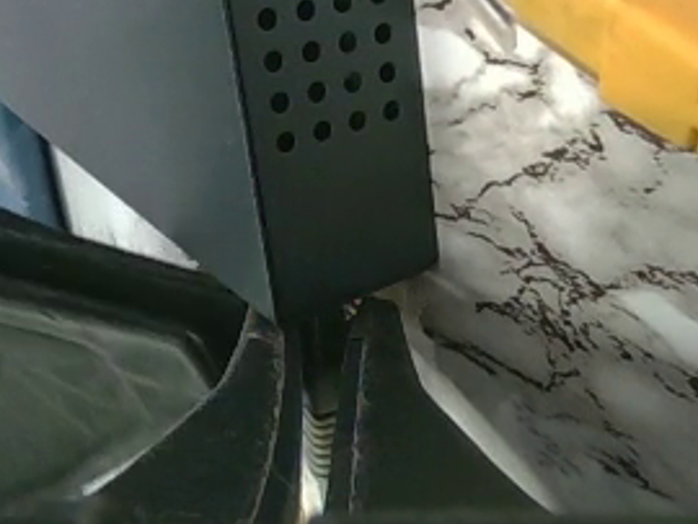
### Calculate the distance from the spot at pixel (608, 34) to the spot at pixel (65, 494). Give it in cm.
Approximately 11.5 centimeters

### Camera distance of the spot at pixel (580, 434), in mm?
Approximately 124 millimeters

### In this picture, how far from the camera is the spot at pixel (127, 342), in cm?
Approximately 14.6 centimeters

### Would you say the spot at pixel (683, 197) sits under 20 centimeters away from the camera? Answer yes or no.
Yes

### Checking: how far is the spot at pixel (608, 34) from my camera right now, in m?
Approximately 0.072 meters

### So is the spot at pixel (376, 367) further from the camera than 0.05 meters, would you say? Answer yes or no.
Yes

